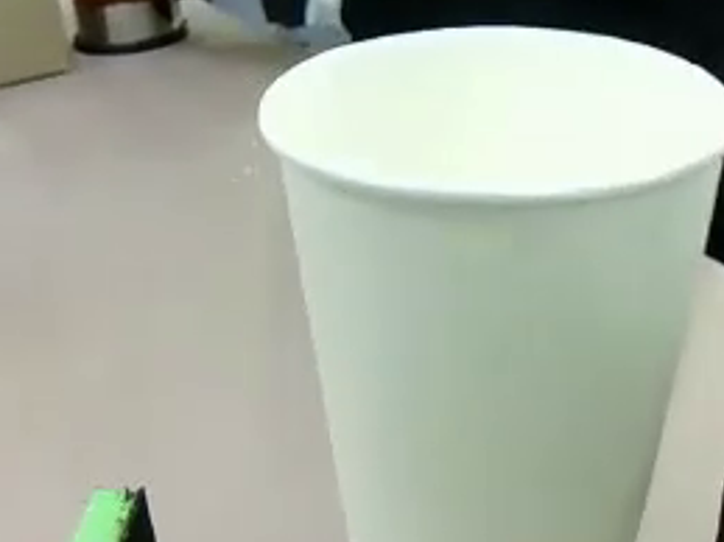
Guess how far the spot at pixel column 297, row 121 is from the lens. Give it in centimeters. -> roughly 20 cm
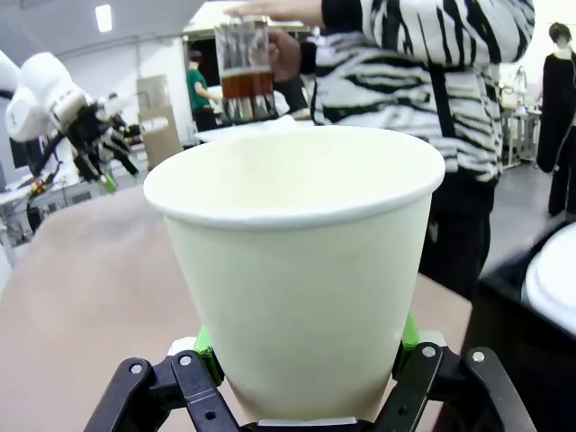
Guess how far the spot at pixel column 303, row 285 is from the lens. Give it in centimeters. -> roughly 7 cm
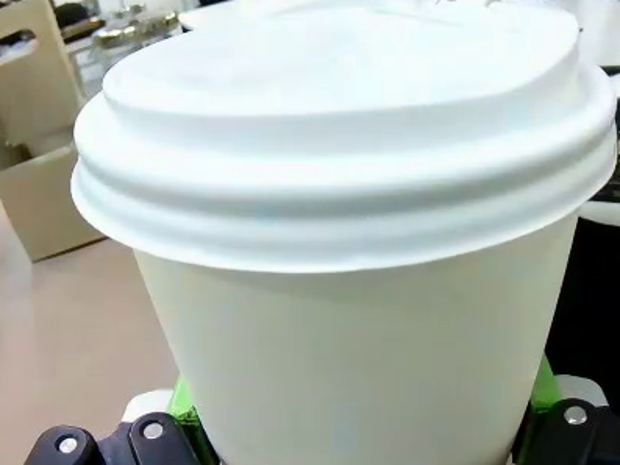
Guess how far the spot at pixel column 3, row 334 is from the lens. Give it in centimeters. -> roughly 40 cm
